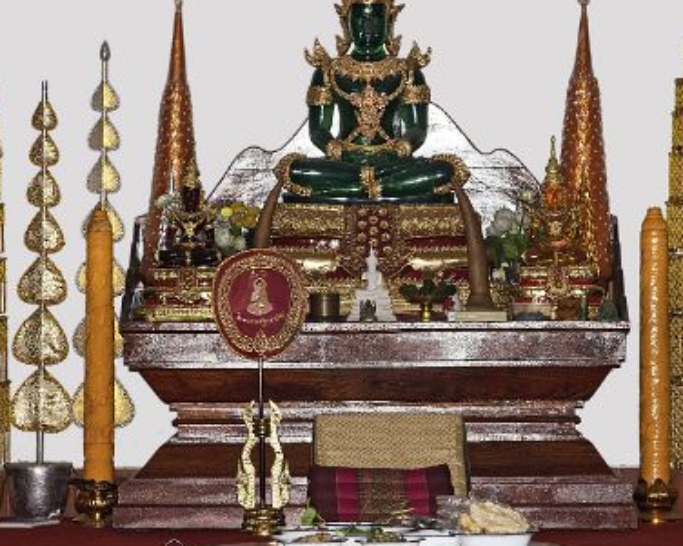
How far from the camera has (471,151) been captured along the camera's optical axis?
1290 cm

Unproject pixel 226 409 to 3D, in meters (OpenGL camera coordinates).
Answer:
(-0.37, -0.44, -11.15)

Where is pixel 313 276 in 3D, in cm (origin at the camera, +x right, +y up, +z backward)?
(-10, -1, -1189)

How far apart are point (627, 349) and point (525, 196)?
66 cm

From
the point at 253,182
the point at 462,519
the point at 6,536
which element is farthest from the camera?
the point at 253,182

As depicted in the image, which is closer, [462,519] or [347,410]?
[462,519]

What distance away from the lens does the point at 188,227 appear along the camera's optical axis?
1142cm

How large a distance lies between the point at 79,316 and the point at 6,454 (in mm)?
563

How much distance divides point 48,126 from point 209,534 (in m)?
2.46

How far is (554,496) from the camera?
35.0 ft

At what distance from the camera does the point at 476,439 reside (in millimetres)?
11095

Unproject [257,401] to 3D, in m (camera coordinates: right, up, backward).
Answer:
(-0.27, -0.41, -11.09)

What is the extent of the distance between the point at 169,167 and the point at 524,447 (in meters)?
1.98

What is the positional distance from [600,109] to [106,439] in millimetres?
2411

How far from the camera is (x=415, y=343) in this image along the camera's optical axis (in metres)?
11.0

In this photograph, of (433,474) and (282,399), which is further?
(282,399)

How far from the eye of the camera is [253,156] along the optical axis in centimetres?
1285

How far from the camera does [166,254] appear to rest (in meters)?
11.4

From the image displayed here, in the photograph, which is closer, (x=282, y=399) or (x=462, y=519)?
(x=462, y=519)

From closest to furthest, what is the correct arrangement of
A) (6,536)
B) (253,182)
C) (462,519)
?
(462,519) < (6,536) < (253,182)

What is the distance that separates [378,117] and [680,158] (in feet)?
3.66

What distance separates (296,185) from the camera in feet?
40.3

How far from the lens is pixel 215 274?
10927 millimetres
